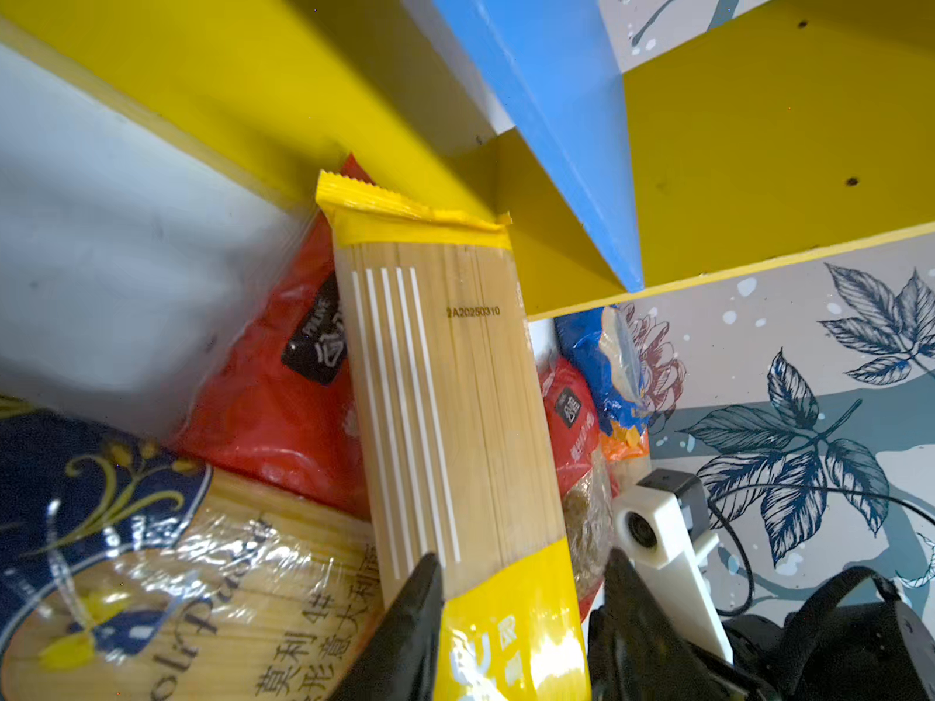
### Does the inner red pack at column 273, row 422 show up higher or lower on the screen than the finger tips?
higher

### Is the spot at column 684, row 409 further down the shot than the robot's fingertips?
no

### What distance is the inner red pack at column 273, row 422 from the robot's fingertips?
11.3cm

